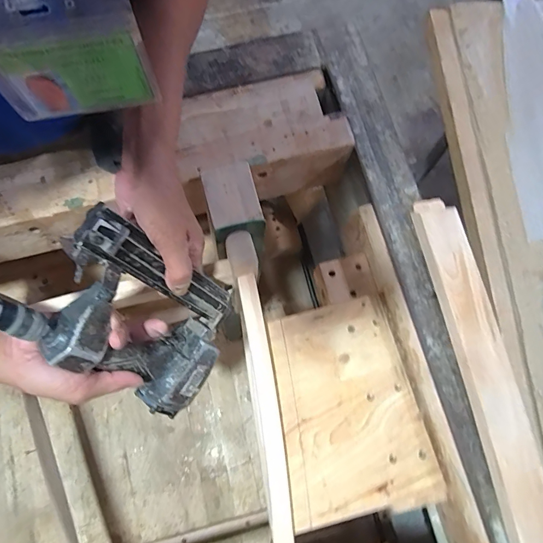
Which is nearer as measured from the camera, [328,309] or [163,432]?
[328,309]

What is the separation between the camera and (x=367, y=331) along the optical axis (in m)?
0.487

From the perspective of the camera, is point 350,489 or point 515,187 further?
point 515,187

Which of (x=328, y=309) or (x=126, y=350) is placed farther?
(x=328, y=309)

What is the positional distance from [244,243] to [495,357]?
0.979ft

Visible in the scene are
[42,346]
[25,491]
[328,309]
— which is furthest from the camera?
[25,491]

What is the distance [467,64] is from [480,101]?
2.69 inches

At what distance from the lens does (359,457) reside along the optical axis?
0.439m

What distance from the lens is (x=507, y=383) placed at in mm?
416

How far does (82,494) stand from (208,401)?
0.322 m

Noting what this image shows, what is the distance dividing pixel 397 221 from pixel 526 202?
0.738ft

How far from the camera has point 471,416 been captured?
426 mm

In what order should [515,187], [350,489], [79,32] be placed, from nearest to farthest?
1. [79,32]
2. [350,489]
3. [515,187]

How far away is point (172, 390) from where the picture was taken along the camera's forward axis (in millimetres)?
433

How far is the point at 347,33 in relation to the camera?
580 millimetres

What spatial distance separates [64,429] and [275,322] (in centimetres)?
61.0

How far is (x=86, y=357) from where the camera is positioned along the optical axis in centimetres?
33.6

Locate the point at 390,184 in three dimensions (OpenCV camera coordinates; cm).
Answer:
(14.6, -10.6, 51.2)

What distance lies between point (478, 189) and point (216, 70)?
15.70 inches

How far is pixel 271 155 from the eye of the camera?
50.3 centimetres

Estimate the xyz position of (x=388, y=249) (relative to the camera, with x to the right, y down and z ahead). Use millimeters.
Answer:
(145, -26, 504)

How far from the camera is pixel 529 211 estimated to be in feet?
1.913

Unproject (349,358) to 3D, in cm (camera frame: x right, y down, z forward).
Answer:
(9.4, 10.8, 47.5)
